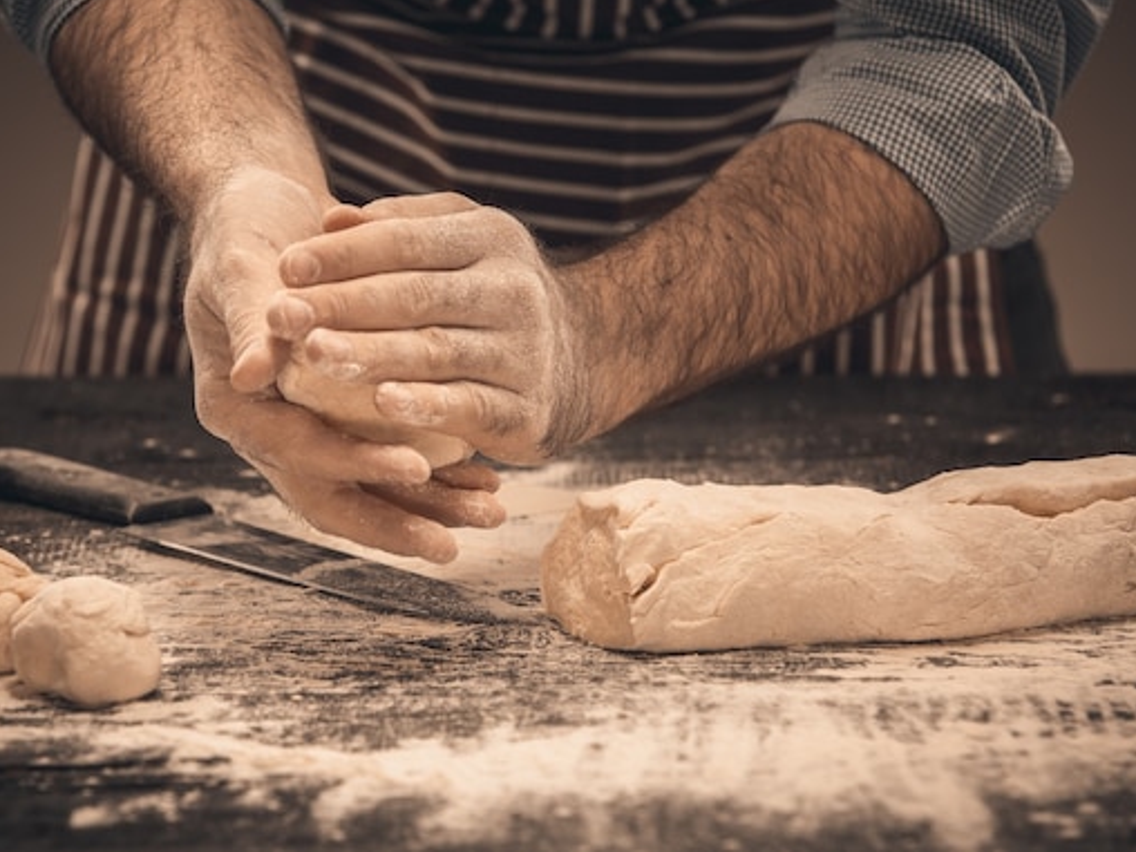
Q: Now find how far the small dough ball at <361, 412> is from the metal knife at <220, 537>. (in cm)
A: 15.2 cm
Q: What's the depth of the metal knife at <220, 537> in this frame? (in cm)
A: 121.5 cm
